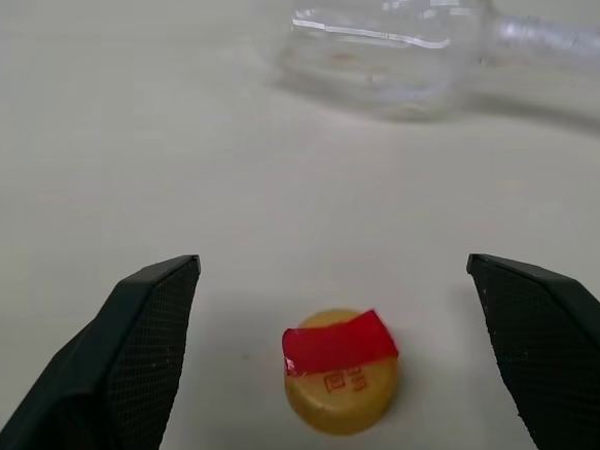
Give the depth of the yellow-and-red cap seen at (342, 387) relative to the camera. Approximately 106 millimeters.
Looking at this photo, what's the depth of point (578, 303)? Depth: 70 millimeters.
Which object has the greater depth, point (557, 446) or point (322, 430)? Point (322, 430) is the more distant one.
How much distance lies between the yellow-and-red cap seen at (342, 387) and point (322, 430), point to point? roughly 12 millimeters
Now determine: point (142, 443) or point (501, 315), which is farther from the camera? Point (501, 315) lies farther out.
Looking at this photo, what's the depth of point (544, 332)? Roughly 74 millimeters from the viewpoint.
